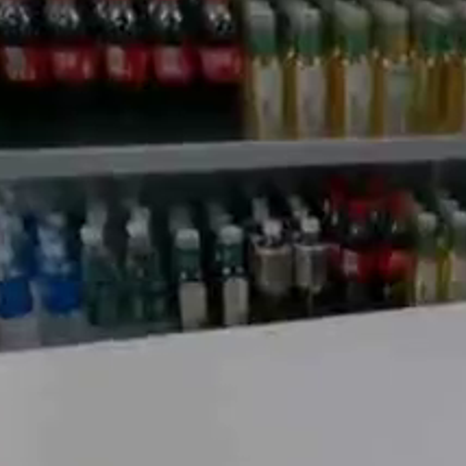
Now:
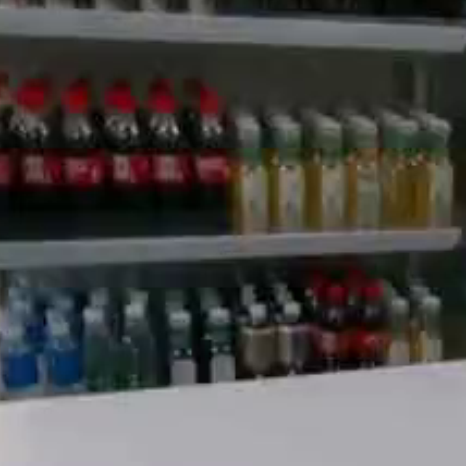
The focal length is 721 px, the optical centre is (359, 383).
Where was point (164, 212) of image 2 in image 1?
[166, 114]
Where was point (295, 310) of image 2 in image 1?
[313, 227]
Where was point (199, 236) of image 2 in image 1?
[206, 142]
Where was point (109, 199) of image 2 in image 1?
[104, 98]
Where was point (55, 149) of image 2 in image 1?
[38, 38]
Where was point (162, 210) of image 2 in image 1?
[163, 111]
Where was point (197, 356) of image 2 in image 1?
[206, 279]
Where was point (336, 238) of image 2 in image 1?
[360, 145]
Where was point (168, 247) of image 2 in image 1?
[173, 155]
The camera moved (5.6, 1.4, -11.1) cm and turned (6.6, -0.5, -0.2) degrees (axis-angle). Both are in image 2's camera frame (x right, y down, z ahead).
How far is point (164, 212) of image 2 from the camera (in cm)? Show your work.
Match in image 1: (166, 114)
Lens distortion: small
Corrected for the turn = (166, 114) rotated by (-6.6, 0.5, 0.2) degrees = (180, 205)
Shift in x = 180 − 164 = 16 px
Pixels from centre = 180 − 359 = -179 px
Depth = (focal length × move right − pixels from centre × move ahead) ÷ shift = (721 × 5.6 − (-179) × (-11.1)) ÷ 16 = (4037.6 − 1986.9) ÷ 16 = 2050.7 ÷ 16 = 128.2 cm
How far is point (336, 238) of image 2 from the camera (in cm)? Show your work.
Match in image 1: (360, 145)
Lens distortion: small
Corrected for the turn = (360, 145) rotated by (-6.6, 0.5, 0.2) degrees = (367, 234)
Shift in x = 367 − 336 = 31 px
Pixels from centre = 367 − 359 = 8 px
Depth = (focal length × move right − pixels from centre × move ahead) ÷ shift = (721 × 5.6 − 8 × (-11.1)) ÷ 31 = (4037.6 − (-88.8)) ÷ 31 = 4126.4 ÷ 31 = 133.1 cm
